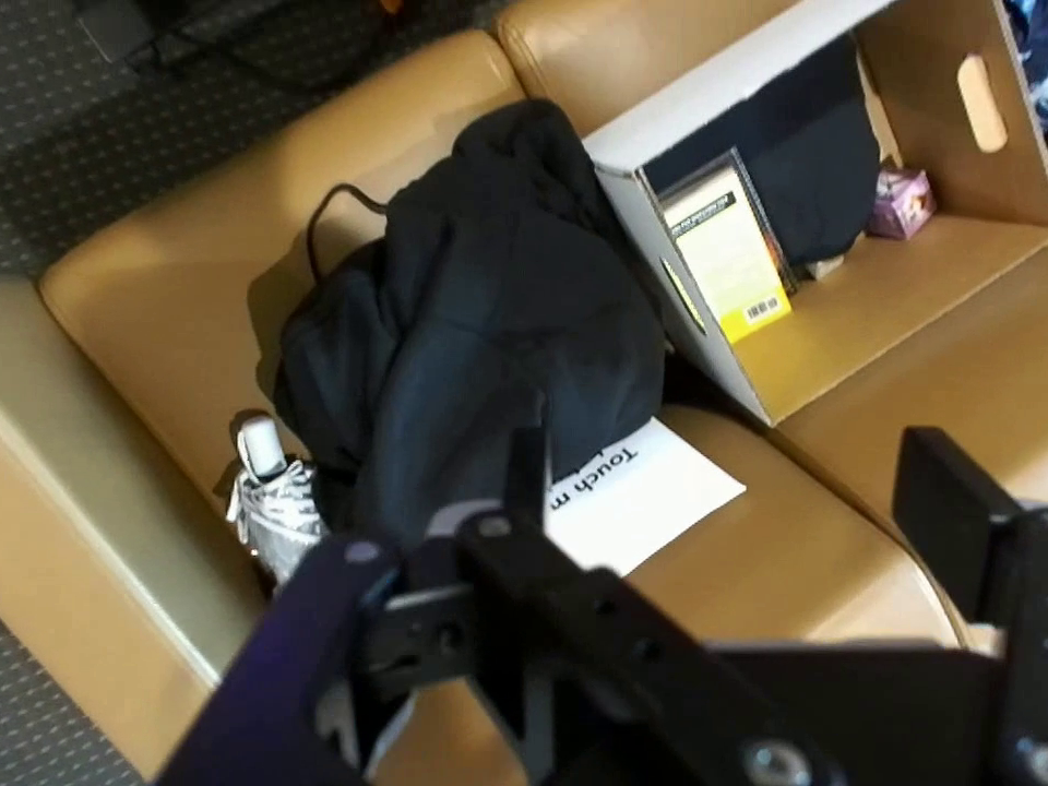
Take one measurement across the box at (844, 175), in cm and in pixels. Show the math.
True size ≈ 41.1 cm
Endpoints: (664, 291), (1017, 64)
Size in pixels = √((1017 - 664)² + (291 - 64)²) = 420 px
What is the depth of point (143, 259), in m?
0.85
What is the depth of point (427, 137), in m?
0.91
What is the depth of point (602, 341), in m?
0.84
